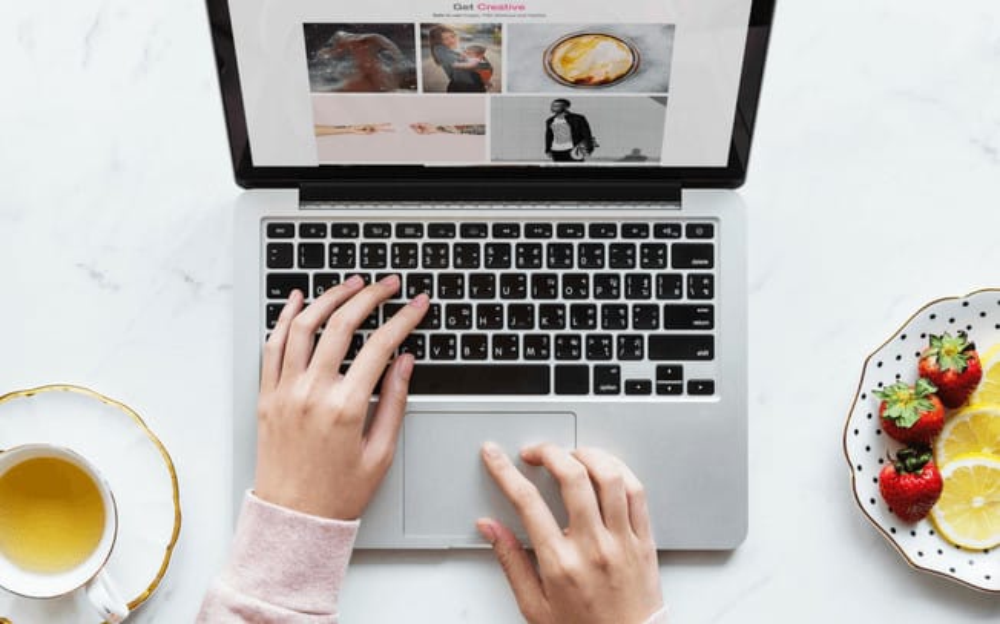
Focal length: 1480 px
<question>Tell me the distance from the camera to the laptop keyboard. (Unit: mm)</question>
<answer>900</answer>
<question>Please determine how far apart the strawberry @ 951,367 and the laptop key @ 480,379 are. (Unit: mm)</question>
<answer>285</answer>
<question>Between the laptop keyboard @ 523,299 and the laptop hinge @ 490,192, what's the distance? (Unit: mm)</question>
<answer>69</answer>
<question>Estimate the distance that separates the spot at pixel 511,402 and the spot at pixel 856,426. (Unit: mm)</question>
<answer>214</answer>
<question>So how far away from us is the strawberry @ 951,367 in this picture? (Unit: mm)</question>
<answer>892</answer>
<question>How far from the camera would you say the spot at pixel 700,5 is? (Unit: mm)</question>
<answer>830</answer>
